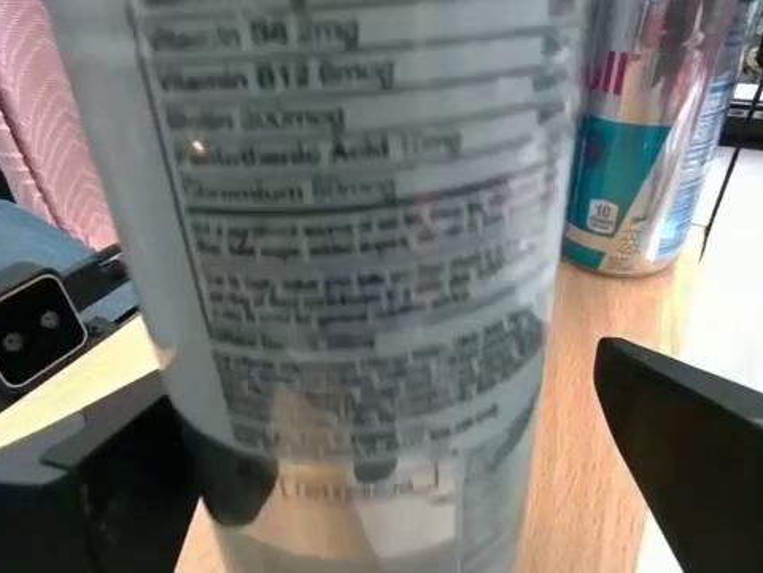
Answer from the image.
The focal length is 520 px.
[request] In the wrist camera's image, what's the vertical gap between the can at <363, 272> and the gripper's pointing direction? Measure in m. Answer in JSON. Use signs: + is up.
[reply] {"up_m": 0.039}
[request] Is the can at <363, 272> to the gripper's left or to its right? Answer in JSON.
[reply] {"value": "left"}
